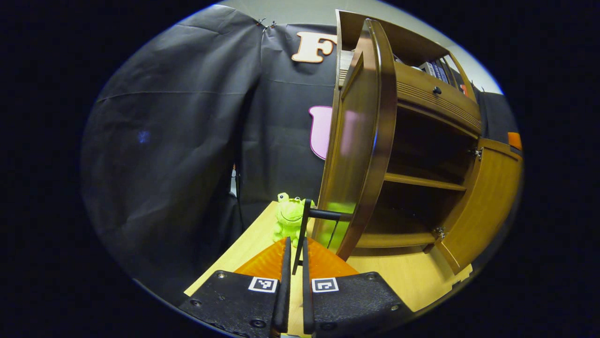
Looking at the surface at (x=342, y=274) and the surface at (x=268, y=254), the camera sits closer to the surface at (x=342, y=274).
Between the surface at (x=273, y=253) and the surface at (x=335, y=279), the distance is five centimetres.
The photo places the surface at (x=335, y=279) at a depth of six centimetres.
